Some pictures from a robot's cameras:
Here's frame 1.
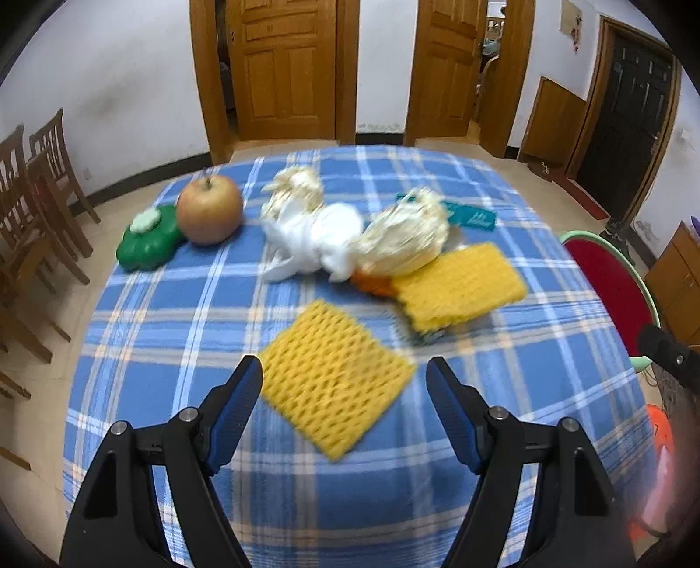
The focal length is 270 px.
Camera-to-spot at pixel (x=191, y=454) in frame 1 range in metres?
0.053

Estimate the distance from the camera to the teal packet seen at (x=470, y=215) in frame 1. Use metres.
0.188

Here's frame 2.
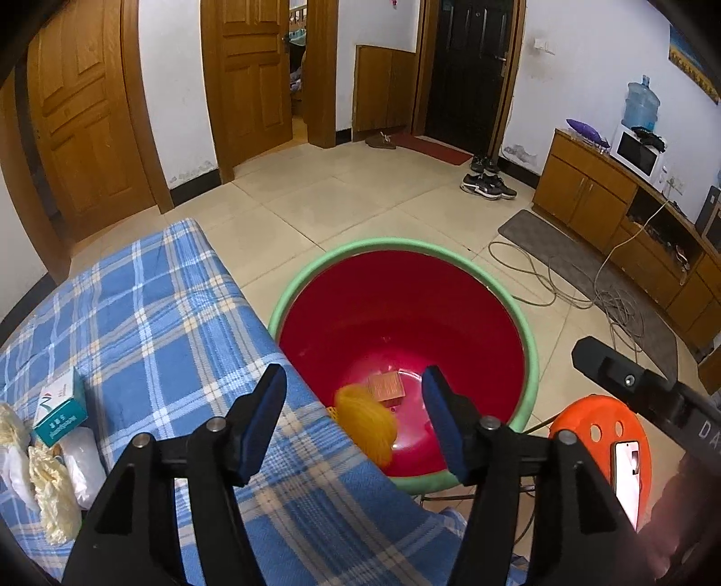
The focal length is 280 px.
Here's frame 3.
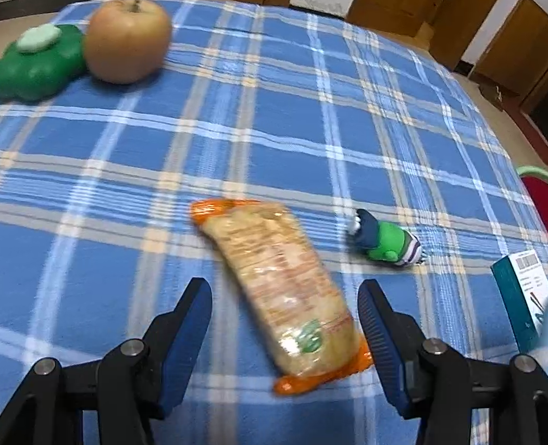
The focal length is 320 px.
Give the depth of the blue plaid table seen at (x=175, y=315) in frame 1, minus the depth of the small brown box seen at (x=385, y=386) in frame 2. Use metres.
-0.215

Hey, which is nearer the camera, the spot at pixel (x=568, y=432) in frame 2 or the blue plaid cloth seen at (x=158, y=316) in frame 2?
spot at pixel (x=568, y=432) in frame 2

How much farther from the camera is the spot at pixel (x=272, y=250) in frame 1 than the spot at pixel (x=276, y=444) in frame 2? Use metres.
0.086

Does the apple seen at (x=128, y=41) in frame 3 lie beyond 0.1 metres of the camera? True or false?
True.

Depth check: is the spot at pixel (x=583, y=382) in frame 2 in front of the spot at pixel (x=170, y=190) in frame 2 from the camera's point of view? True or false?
True.

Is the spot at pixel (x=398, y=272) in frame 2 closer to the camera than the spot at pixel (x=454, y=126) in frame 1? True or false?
True.

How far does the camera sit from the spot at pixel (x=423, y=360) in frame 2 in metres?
0.426

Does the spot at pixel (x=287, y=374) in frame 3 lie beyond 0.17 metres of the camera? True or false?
False.

